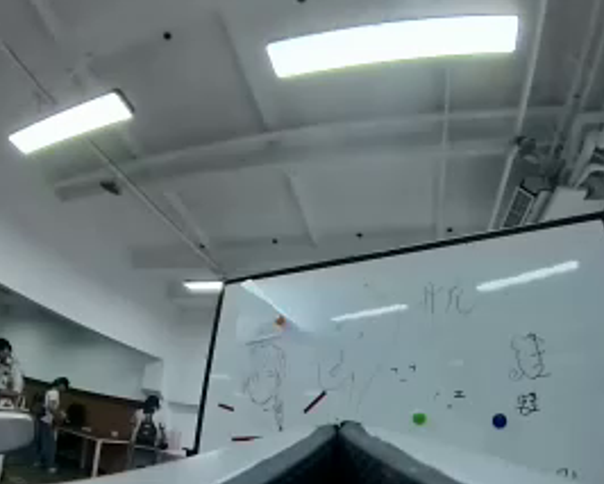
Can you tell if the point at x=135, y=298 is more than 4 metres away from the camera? yep
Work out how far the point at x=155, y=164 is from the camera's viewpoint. 3.33 metres
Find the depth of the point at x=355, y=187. 3.29 metres
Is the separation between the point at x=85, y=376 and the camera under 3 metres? nope
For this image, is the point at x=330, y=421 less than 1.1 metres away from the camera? yep
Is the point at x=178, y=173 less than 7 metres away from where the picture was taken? yep
